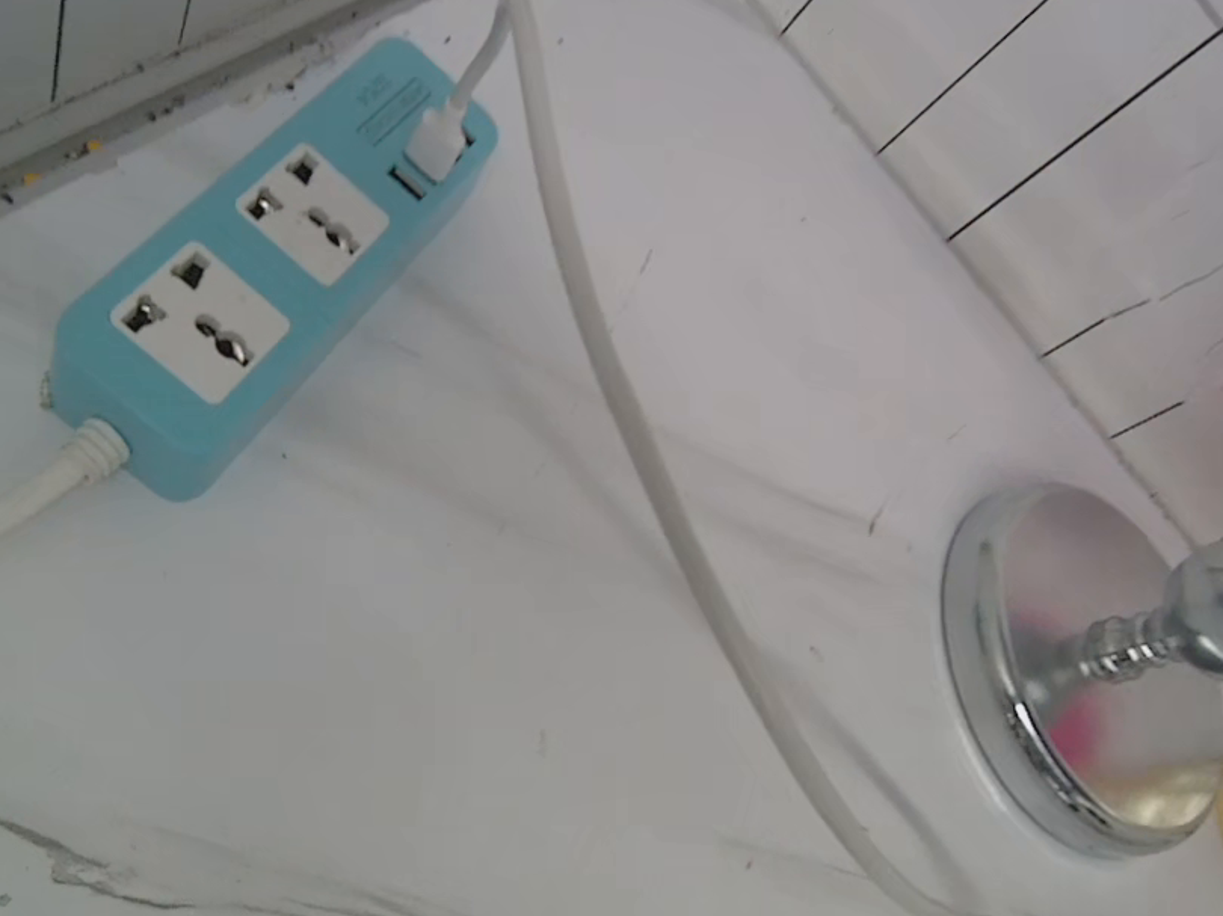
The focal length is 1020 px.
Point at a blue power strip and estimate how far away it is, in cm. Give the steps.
Location: (192, 340)
Edge pixels: (199, 196), (347, 330)
Apparent size = sqrt((347 - 199)^2 + (330 - 196)^2) = 200 px
True size ≈ 5.2 cm
Depth = focal length * true size / apparent size = 1020 * 5.2 / 200 = 26.5 cm
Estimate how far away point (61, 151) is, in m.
0.34
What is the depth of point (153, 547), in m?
0.27
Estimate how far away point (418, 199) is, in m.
0.31
